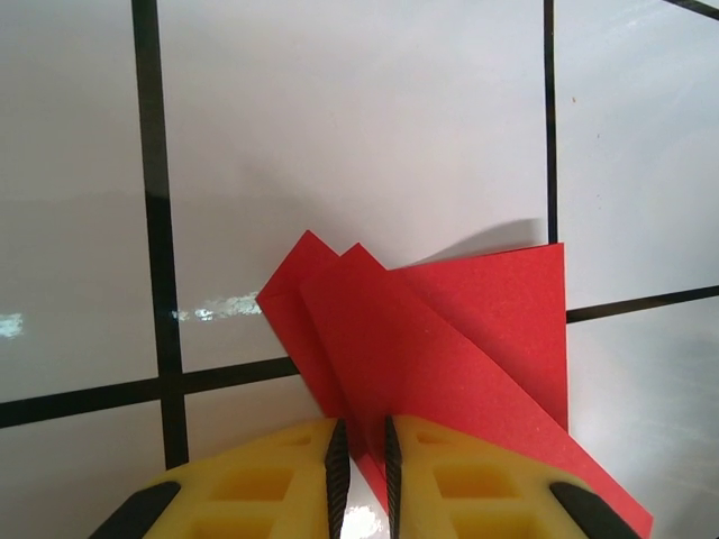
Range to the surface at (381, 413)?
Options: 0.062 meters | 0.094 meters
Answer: 0.094 meters
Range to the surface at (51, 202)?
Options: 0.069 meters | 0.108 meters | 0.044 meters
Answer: 0.069 meters
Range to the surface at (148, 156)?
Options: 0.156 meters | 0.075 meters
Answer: 0.075 meters
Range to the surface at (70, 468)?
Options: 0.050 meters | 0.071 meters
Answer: 0.071 meters
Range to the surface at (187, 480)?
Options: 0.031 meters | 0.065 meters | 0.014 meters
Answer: 0.065 meters
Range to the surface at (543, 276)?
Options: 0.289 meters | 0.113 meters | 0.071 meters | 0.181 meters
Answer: 0.113 meters
